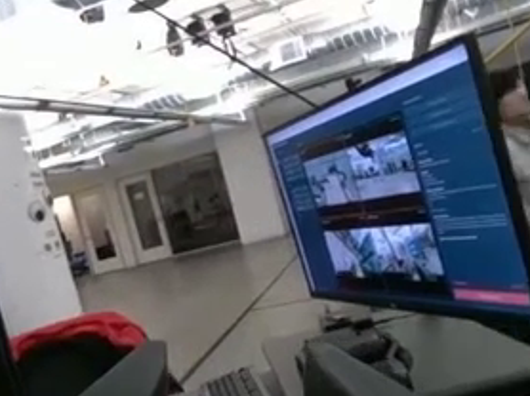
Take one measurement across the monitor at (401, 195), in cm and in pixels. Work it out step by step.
True size: about 41.3 cm
Endpoints: (369, 85), (436, 311)
Apparent size = sqrt((436 - 369)^2 + (311 - 85)^2) = 236 px
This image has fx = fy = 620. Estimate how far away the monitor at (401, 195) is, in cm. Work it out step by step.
Distance from the camera = focal length * true size / apparent size = 620 * 41.3 / 236 = 108.5 cm
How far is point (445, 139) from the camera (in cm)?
93.3
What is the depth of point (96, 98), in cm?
561.9
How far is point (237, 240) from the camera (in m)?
6.139
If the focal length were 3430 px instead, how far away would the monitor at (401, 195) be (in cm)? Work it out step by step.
Distance from the camera = focal length * true size / apparent size = 3430 * 41.3 / 236 = 600.2 cm
